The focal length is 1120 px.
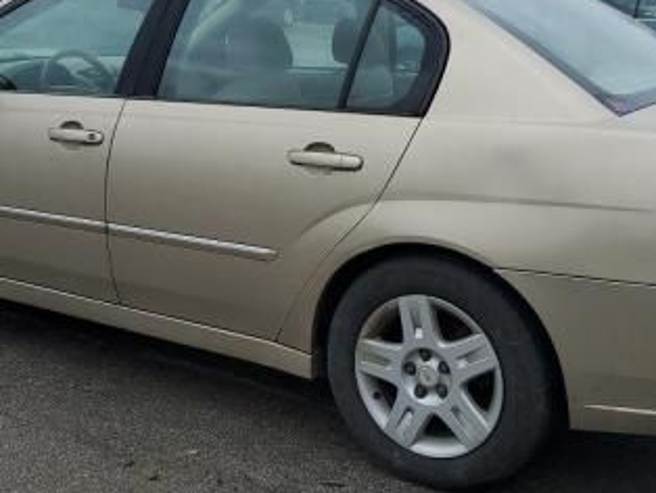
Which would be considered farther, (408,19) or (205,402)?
(205,402)

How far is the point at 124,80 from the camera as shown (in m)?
3.94

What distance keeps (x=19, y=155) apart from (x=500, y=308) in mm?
1957

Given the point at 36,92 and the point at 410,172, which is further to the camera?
the point at 36,92

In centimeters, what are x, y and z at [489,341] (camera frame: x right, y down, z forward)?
(46, 27, 319)

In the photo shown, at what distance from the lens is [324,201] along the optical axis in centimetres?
338

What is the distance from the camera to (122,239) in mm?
3865

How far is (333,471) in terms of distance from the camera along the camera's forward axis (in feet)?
11.7

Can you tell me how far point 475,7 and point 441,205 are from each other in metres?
0.70

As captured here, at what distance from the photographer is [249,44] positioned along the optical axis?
12.3 ft

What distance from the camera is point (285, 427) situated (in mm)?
3904

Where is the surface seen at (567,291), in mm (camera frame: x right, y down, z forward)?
(646, 121, 3021)

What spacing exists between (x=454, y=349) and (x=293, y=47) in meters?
1.14

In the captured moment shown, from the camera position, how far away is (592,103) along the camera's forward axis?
315 cm

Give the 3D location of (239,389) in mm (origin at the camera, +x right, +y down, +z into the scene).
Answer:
(-333, 536, 4217)

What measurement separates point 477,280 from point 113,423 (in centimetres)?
147

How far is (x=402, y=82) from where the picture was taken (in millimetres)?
3375

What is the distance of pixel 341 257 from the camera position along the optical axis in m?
3.37

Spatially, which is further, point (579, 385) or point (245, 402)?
point (245, 402)

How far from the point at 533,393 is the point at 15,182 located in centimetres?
210

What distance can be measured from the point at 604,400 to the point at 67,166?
2.03 m
